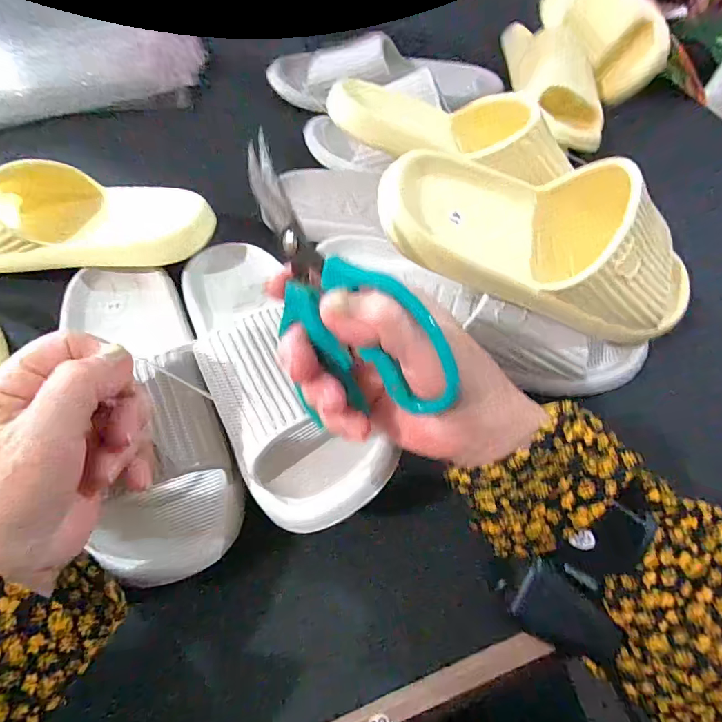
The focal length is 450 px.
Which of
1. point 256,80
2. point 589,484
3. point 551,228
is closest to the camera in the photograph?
point 589,484

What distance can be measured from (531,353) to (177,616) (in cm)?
28.8

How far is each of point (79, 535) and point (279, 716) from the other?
146 millimetres

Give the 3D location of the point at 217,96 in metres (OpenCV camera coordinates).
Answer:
(-0.186, -0.342, 0.580)

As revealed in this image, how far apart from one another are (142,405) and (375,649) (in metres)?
0.189

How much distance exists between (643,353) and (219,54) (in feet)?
2.006

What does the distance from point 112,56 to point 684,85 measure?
0.778 metres

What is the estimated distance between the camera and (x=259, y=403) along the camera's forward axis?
0.832 ft

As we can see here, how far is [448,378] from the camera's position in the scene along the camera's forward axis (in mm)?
193

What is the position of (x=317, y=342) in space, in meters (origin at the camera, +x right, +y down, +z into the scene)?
(-0.022, -0.009, 0.221)

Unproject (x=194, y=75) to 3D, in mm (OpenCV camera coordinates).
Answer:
(-208, -356, 560)

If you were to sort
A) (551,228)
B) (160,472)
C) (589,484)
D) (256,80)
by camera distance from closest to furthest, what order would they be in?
(589,484) < (160,472) < (551,228) < (256,80)

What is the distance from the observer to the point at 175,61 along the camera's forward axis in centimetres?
55.1

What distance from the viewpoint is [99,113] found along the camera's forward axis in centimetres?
52.3

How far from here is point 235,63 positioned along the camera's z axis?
1.929 feet

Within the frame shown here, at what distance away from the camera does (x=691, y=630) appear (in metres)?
0.222

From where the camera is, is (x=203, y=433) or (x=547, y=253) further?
(x=547, y=253)

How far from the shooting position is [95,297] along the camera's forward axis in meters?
0.359

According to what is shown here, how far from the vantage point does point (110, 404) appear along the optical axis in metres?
0.219

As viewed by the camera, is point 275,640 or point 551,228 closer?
point 275,640

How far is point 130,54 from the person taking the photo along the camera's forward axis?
1.719ft

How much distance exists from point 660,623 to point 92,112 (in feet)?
2.262

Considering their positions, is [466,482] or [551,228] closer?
[466,482]
